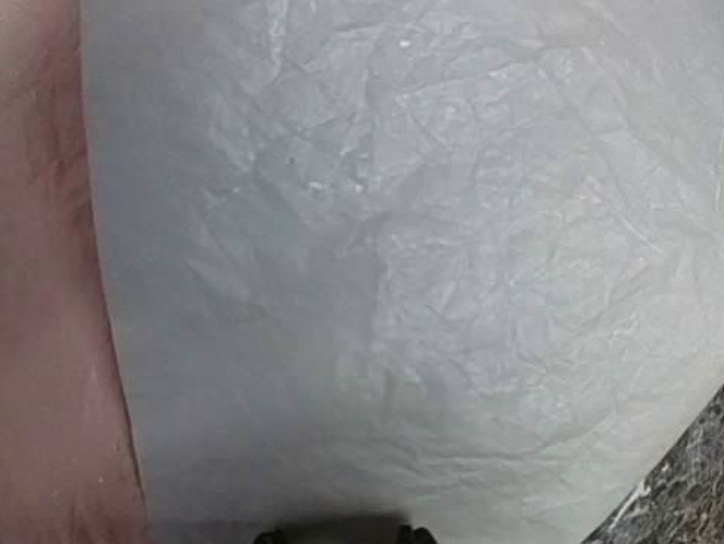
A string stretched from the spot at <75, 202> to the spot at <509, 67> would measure 10.0 cm.
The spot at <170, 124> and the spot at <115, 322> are 4.2 cm apart.
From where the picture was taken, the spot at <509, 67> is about 10.8 cm away.
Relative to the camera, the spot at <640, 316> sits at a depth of 10.5 cm.
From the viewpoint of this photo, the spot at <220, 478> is 9.1 cm away.
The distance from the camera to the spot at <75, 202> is 9.3 cm.
